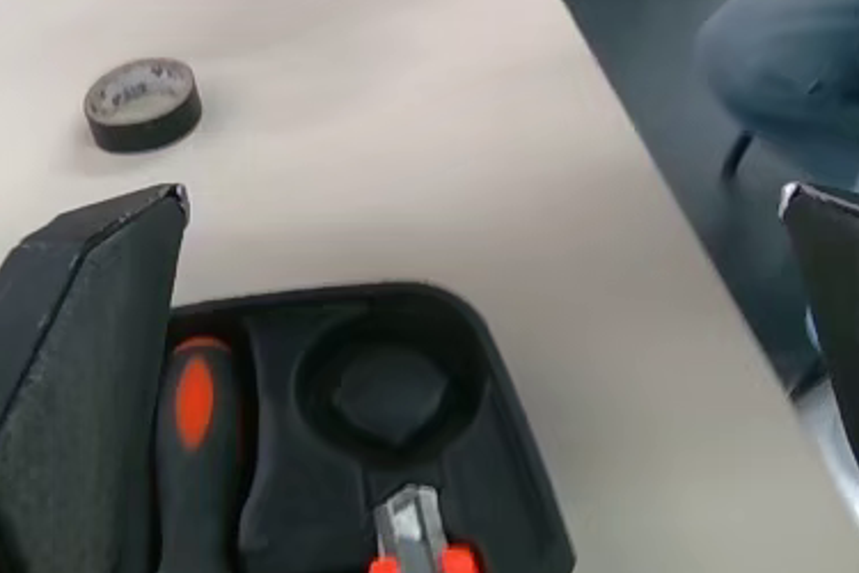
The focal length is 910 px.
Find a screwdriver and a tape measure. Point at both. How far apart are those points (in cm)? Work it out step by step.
Screwdriver: pixel (198, 429), depth ≈ 25.8 cm
Tape measure: pixel (143, 104), depth ≈ 40.4 cm
Gap across the image ≈ 11.9 cm
Depth gap = 40.4 - 25.8 = 14.6 cm
Straight-line distance = √(gap across the image² + depth gap²) = √(11.9² + 14.6²) = 18.8 cm
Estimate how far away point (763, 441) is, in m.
0.275
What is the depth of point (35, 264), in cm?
7.6
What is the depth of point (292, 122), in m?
0.410
